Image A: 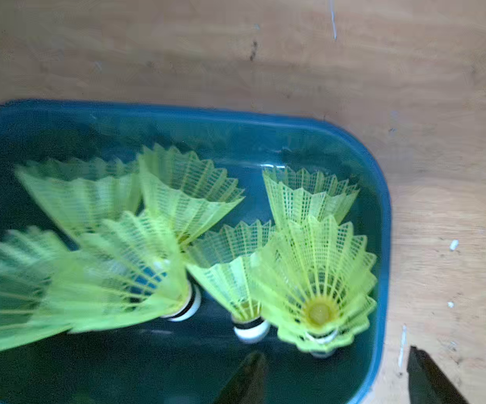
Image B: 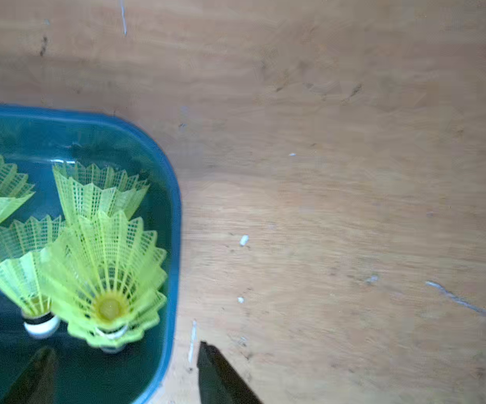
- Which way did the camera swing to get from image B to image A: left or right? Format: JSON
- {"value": "left"}
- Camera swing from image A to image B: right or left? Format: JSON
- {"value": "right"}
